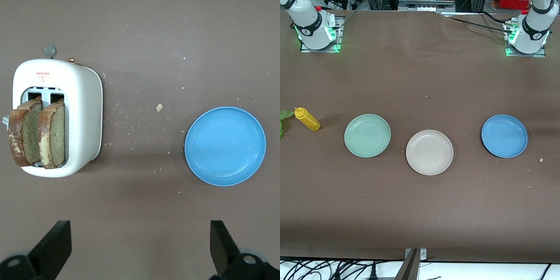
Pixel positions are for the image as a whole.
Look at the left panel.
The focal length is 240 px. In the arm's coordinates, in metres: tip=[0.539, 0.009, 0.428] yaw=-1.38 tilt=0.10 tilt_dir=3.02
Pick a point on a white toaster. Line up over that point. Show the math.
White toaster: at (85, 103)
Going straight down, the gripper lands at: (157, 128)
Gap right in the picture ~ -0.133 m
Gap up in the picture ~ 0.071 m
Picture right, in the arm's axes = (cos(yaw), sin(yaw)) = (cos(-1.38), sin(-1.38)) = (0.190, -0.982)
Picture up, in the arm's axes = (-sin(yaw), cos(yaw)) = (0.982, 0.190)
Move = gap right * picture right + gap up * picture up = -0.133 * (0.190, -0.982) + 0.071 * (0.982, 0.190) = (0.044, 0.144) m
Target = tip + move = (0.539, 0.009) + (0.044, 0.144) = (0.583, 0.153) m
Length of the move = sqrt(0.044**2 + 0.144**2) = 0.151 m
Lined up before moving (within 0.02 m)? 0.151 >= 0.02, so no
